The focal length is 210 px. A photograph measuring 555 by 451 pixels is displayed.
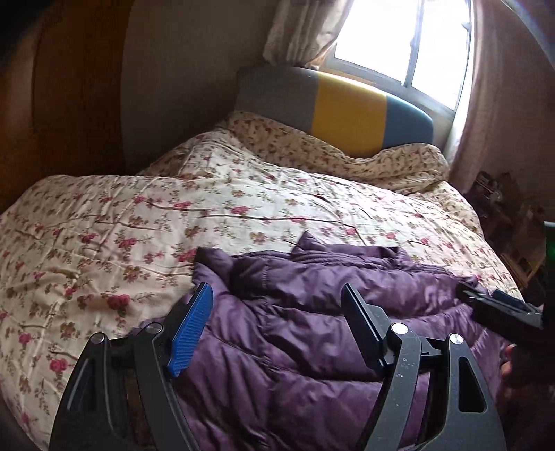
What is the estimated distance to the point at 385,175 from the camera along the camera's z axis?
992 mm

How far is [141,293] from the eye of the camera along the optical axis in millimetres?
200

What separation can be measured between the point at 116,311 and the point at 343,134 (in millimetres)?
1054

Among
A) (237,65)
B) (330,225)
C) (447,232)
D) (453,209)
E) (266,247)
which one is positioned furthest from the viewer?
(237,65)

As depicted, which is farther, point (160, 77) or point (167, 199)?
point (160, 77)

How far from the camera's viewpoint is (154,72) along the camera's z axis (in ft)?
3.181

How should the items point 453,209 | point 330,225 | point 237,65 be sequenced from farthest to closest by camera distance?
1. point 237,65
2. point 453,209
3. point 330,225

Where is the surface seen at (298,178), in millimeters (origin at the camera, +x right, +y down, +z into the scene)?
(64, -169, 659)

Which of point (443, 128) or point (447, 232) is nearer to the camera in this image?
point (447, 232)

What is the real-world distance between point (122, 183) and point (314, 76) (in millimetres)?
925

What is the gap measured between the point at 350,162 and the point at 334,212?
1.896 feet

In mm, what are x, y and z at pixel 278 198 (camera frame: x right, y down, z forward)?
(0, -68, 431)

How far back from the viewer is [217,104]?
1134 mm

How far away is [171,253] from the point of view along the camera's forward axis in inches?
10.53

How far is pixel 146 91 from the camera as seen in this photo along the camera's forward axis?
3.436 ft

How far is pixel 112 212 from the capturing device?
0.299 m

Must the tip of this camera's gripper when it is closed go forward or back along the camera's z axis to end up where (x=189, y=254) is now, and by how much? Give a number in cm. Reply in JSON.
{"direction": "forward", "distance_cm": 13.8}

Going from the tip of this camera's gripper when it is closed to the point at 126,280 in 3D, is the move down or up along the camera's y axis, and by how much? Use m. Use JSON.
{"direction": "down", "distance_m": 0.023}

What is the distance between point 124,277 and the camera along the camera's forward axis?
0.691ft

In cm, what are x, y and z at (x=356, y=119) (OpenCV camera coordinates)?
(38.2, -55.2, 89.3)

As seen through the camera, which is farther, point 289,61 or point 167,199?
point 289,61

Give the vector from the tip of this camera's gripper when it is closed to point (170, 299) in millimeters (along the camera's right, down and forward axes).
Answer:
(-116, 38, 73)

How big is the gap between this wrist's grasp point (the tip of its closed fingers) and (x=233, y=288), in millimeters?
77

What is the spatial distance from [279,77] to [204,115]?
1.990 feet

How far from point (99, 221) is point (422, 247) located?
655 millimetres

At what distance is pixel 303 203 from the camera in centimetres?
43.7

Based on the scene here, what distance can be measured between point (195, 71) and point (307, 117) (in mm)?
820
